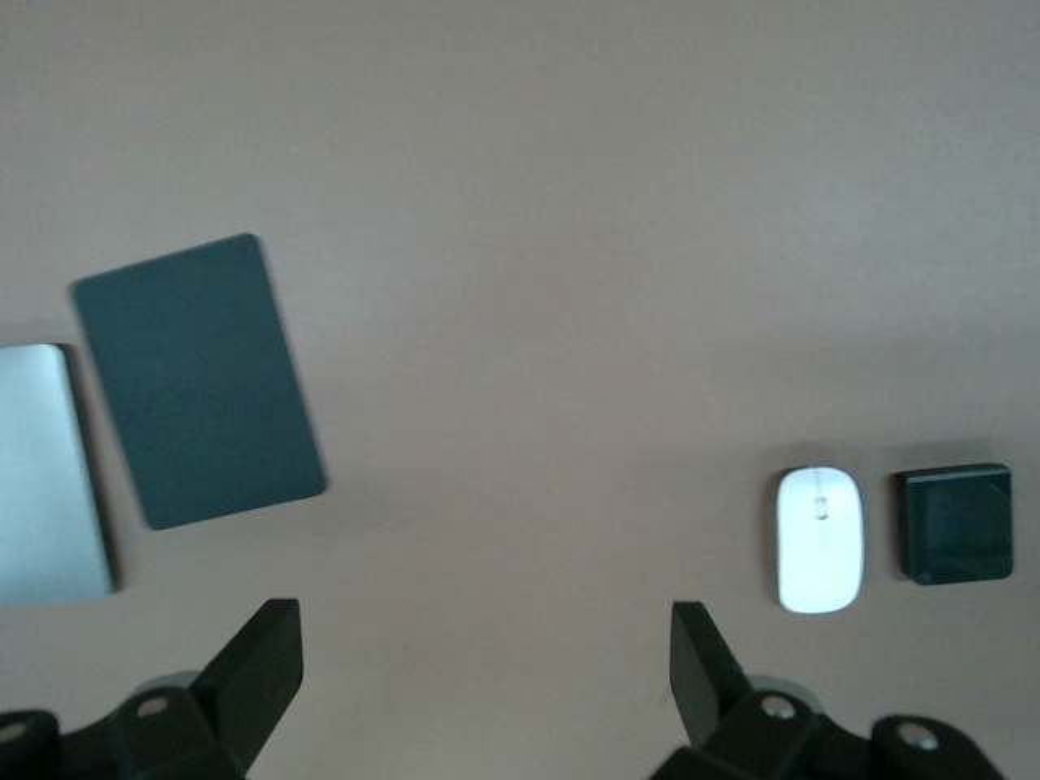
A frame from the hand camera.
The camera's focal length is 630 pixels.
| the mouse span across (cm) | 5.9 |
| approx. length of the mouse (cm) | 11.0 |
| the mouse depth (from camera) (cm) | 44.5 |
